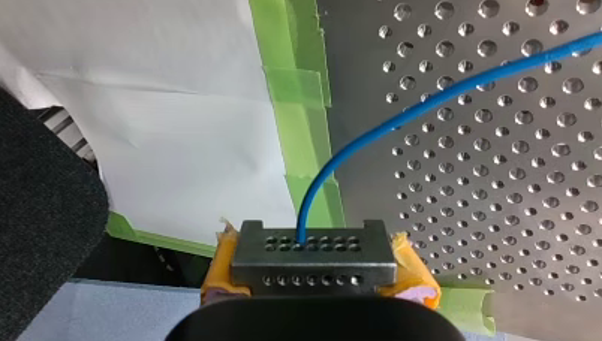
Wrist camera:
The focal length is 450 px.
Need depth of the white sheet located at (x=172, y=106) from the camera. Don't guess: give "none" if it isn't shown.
~36.3cm
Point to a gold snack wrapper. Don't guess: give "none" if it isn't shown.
none
